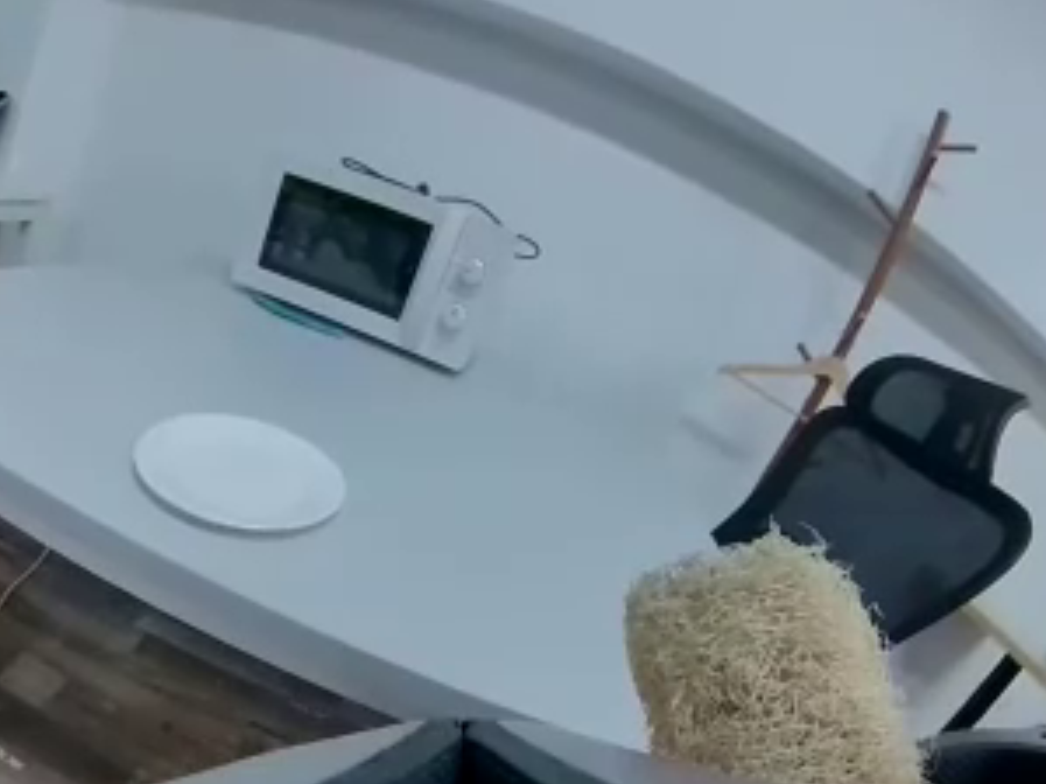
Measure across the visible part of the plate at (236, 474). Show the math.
True size ≈ 15.0 cm
Edges: (134, 474), (341, 474)
Size in the image = 341 - 134 = 207 px
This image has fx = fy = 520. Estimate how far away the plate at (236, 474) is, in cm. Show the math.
Depth = focal length × true size / size in the image = 520 × 15.0 / 207 = 37.7 cm
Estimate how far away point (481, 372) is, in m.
0.984
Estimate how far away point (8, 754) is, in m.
0.680
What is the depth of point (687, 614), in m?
0.119
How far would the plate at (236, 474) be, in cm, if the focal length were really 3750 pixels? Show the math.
Depth = focal length × true size / size in the image = 3750 × 15.0 / 207 = 271.7 cm
